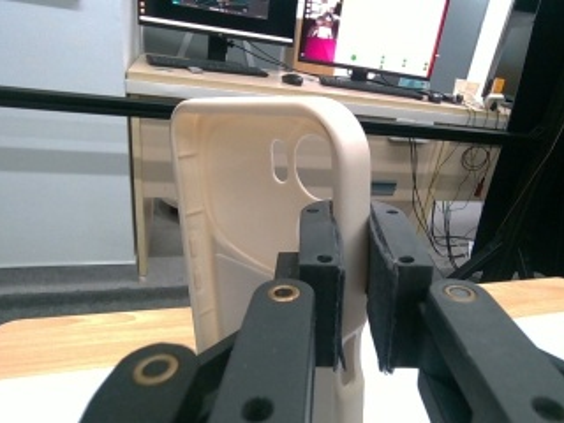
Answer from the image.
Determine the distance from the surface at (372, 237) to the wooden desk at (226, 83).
~49.8 inches
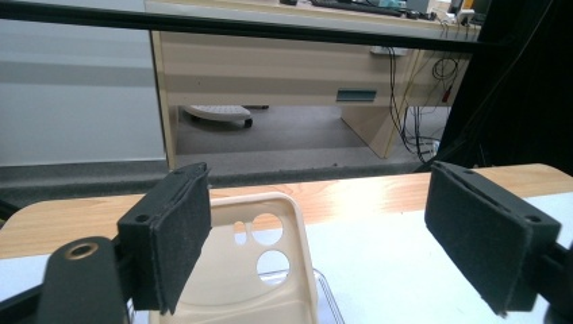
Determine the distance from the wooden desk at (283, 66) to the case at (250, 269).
~48.5 inches
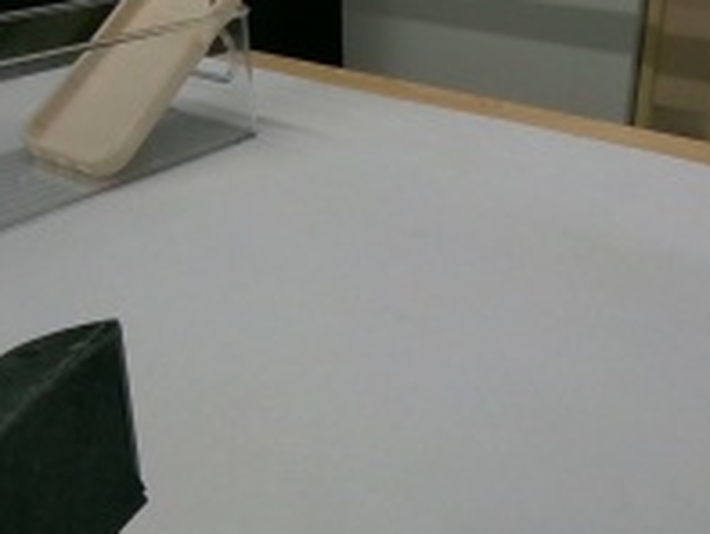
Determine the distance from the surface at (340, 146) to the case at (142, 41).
~4.7 inches
